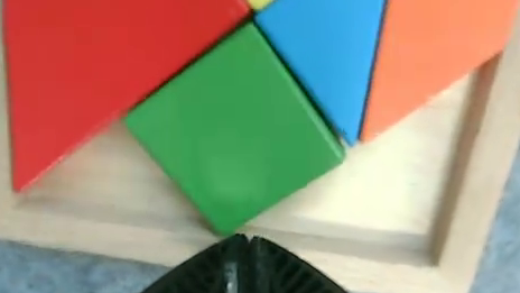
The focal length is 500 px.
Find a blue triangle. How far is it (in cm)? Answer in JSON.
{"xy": [344, 52], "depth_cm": 10.2}
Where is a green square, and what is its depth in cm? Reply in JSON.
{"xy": [233, 125], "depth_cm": 10.8}
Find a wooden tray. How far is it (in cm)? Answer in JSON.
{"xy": [81, 234], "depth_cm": 12.1}
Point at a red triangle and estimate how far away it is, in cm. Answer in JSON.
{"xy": [92, 7], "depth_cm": 10.0}
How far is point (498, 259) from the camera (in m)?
0.127
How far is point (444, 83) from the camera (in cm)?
10.4
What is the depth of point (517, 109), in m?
0.107
